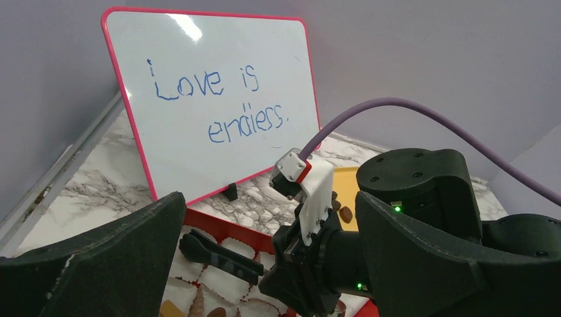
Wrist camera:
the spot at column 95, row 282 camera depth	3.0 inches
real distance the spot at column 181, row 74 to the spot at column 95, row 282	16.6 inches
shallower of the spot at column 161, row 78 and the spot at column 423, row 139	the spot at column 161, row 78
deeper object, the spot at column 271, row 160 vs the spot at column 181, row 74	the spot at column 271, row 160
